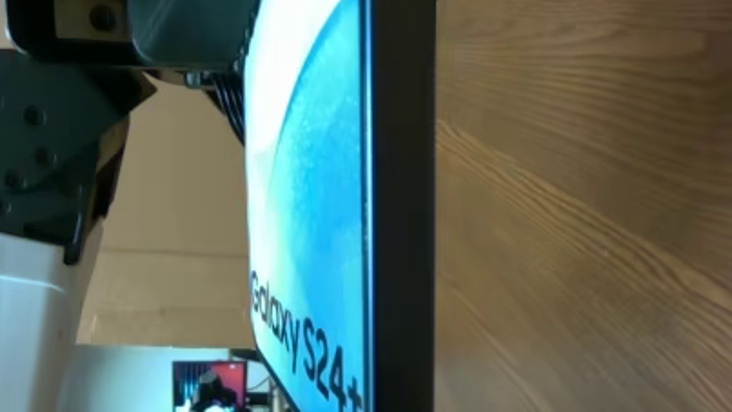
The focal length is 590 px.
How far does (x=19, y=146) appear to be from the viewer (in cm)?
20.1

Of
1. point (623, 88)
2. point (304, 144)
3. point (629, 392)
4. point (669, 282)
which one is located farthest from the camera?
point (623, 88)

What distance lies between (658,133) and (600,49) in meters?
0.094

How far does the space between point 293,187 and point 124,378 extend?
3814mm

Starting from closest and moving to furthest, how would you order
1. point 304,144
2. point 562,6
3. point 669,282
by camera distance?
point 304,144 → point 669,282 → point 562,6

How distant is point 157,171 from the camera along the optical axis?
81.1cm

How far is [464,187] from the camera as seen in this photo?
673mm

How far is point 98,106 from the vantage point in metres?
0.206

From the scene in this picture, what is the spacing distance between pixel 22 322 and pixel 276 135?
18.2cm

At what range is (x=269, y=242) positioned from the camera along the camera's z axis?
0.104m

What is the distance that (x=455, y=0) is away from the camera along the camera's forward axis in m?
0.738

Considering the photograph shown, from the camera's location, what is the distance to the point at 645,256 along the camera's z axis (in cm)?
37.4

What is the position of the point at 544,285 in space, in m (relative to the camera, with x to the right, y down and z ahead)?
(0.147, 0.067, 0.491)

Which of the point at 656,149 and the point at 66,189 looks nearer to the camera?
the point at 66,189

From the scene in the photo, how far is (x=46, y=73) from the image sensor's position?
0.198 m

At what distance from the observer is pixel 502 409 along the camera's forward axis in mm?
548

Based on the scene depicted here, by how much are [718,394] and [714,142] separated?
13.5cm

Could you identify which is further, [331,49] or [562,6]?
[562,6]

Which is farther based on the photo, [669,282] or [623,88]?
[623,88]

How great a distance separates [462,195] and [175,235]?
41.9cm

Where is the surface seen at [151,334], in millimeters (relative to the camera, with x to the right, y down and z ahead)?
(-326, 196, 870)

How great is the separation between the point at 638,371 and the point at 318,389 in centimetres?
35.1

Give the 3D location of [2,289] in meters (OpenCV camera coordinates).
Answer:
(-0.138, 0.032, 0.215)
